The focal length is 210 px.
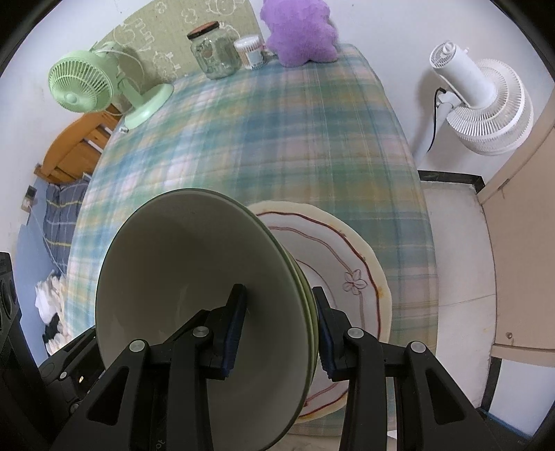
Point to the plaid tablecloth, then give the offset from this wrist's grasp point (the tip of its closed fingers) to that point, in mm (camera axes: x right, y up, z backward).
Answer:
(264, 139), offset (-18, 174, -148)

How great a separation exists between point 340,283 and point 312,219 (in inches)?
2.21

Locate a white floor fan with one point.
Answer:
(482, 101)

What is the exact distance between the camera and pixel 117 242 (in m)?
0.098

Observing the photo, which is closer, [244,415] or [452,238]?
[244,415]

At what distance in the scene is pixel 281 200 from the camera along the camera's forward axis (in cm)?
24.1

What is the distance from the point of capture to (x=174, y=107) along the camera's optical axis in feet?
1.250

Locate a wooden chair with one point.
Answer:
[76,153]

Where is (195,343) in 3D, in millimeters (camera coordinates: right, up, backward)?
(-30, -39, -69)

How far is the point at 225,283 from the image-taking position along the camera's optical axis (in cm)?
11.9

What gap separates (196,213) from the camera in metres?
0.100

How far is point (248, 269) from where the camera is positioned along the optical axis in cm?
10.7

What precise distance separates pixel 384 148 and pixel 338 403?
27.8cm

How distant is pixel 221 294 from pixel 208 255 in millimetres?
25

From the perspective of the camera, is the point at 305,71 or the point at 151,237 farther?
the point at 305,71

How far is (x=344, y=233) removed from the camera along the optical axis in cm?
16.2

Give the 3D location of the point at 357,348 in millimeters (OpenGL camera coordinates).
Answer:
(30, -41, -67)

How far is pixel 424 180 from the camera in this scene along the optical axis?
2.922 feet

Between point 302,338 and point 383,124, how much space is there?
29.3 centimetres

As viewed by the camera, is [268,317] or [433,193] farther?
[433,193]
